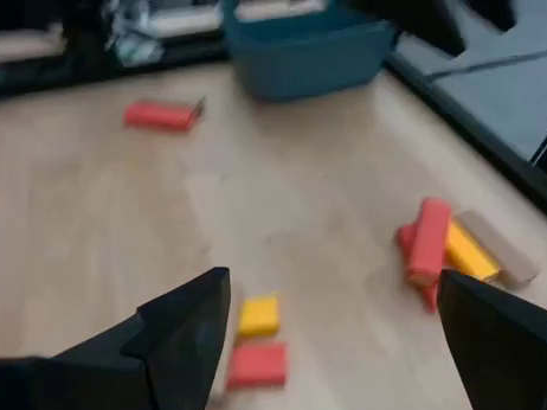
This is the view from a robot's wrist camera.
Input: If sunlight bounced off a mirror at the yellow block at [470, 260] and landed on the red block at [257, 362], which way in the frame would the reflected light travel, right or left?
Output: left
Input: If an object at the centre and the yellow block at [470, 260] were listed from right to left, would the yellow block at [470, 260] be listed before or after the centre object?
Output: before
